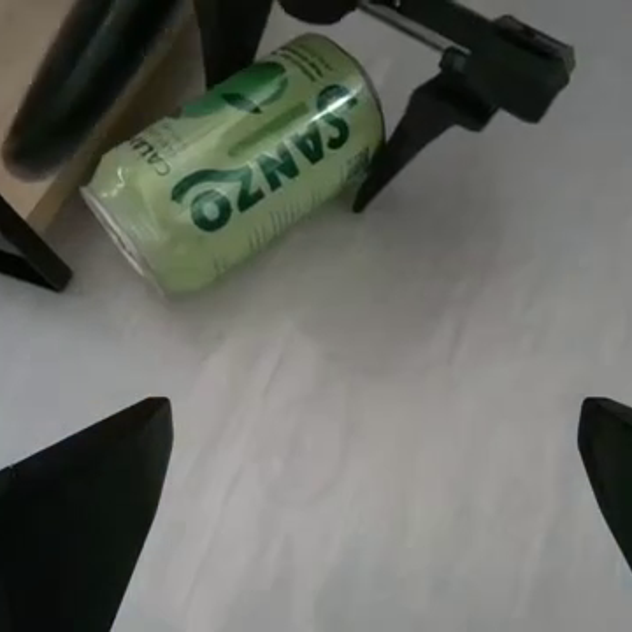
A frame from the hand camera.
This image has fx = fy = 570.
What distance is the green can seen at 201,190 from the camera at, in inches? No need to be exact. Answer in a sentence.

The green can seen at 201,190 has a depth from the camera of 8 in.

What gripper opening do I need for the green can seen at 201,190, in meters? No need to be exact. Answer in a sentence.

The green can seen at 201,190 measures 0.06 m across.

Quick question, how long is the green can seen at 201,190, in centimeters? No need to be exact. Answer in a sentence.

Tip to tip, the green can seen at 201,190 measures about 12 cm.

